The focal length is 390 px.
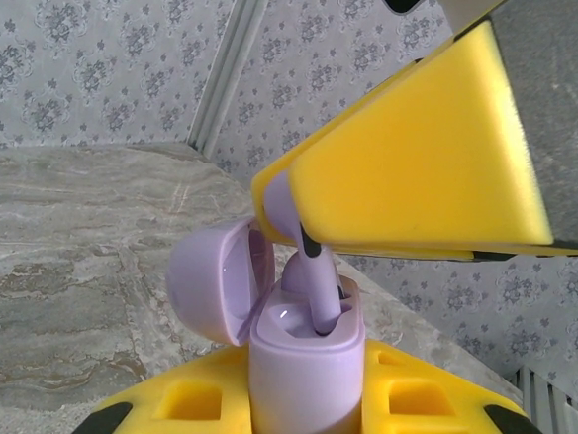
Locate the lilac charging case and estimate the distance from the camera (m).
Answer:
(305, 367), 0.061 m

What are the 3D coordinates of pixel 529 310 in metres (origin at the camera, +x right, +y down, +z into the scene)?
(0.375, 0.146, 0.588)

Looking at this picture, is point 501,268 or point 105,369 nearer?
point 105,369

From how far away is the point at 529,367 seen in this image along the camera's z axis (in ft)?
1.975

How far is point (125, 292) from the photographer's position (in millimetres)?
390

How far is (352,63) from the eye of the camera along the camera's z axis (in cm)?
66.2

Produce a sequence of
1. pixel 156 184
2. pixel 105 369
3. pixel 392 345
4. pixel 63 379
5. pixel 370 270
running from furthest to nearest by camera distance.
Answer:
pixel 370 270
pixel 156 184
pixel 392 345
pixel 105 369
pixel 63 379

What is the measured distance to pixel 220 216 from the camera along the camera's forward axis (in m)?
0.593

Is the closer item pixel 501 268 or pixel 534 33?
pixel 534 33

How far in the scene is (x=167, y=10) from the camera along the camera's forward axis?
61.9cm

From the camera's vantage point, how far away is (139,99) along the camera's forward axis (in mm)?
672

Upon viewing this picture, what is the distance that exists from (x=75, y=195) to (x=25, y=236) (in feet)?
0.330

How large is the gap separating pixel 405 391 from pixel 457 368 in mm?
530

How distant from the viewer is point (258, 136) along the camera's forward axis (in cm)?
78.4

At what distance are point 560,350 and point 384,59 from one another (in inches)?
21.00

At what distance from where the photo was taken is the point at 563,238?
58 millimetres

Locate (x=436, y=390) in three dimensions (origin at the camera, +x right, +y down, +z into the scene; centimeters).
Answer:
(2.7, 3.1, 6.9)

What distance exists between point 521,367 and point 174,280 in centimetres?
70.5
